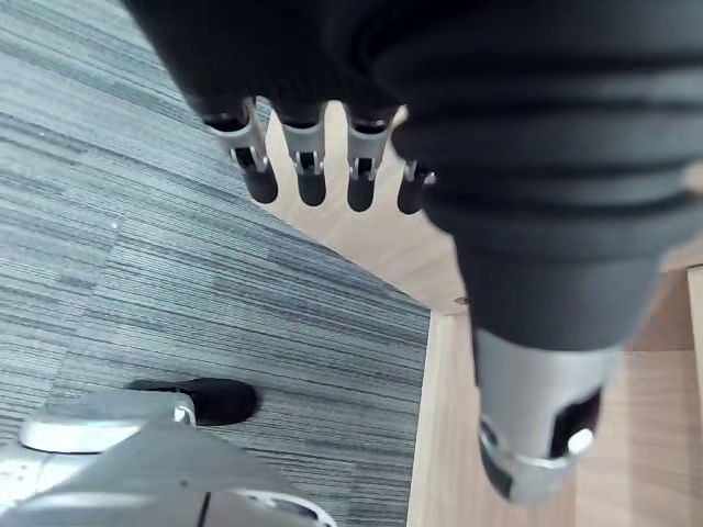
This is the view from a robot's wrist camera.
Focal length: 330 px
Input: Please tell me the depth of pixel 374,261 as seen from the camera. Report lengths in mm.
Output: roughly 557 mm
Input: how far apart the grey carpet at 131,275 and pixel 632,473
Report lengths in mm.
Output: roughly 891 mm
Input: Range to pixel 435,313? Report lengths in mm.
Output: roughly 689 mm
